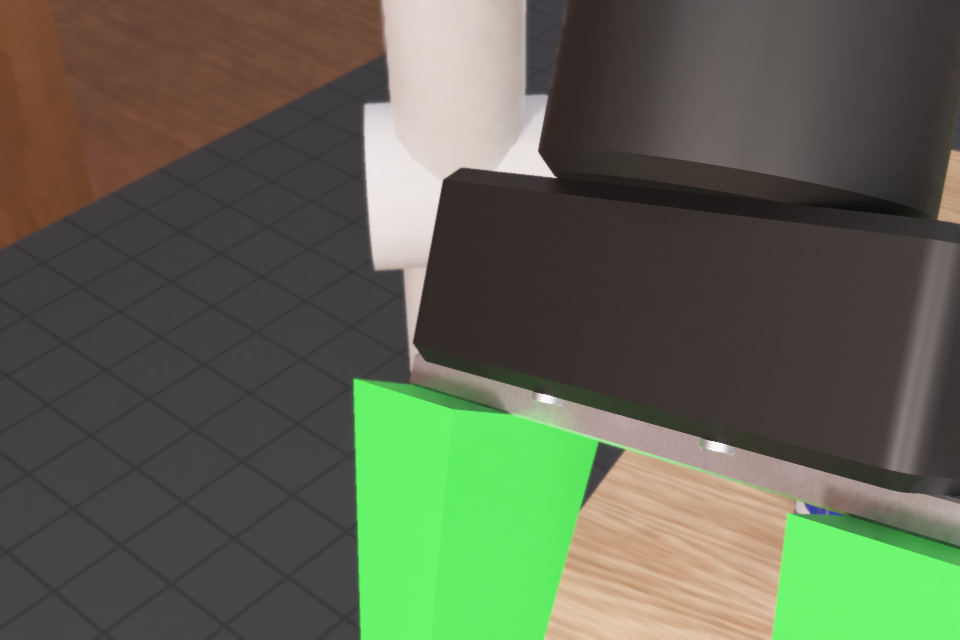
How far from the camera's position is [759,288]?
0.621 ft

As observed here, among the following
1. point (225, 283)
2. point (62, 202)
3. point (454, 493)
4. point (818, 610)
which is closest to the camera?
point (818, 610)

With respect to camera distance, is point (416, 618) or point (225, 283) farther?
point (225, 283)

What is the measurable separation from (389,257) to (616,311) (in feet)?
0.904

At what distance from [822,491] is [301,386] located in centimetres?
46.1

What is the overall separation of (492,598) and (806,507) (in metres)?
0.322

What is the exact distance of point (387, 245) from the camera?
474 millimetres

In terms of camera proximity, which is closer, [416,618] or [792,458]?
[792,458]

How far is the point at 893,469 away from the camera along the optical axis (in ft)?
0.565

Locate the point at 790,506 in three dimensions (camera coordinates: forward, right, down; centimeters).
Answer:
(57.0, 12.2, 7.4)

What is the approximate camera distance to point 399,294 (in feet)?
2.265

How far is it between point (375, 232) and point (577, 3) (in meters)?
0.266

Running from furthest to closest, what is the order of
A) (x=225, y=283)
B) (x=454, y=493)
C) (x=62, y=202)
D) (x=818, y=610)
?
(x=62, y=202)
(x=225, y=283)
(x=454, y=493)
(x=818, y=610)

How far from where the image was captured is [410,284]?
0.505 m

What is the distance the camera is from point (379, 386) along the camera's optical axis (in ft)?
0.811

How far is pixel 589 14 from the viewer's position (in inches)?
7.99

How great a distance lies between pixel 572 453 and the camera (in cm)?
25.2

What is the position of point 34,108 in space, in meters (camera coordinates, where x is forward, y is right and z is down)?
(1.429, -0.440, -0.209)

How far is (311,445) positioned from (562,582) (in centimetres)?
12.9

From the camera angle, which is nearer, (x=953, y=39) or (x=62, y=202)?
(x=953, y=39)

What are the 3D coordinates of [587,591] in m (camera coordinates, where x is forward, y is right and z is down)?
(0.538, 0.040, 0.101)

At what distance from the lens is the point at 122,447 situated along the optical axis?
1.997 feet
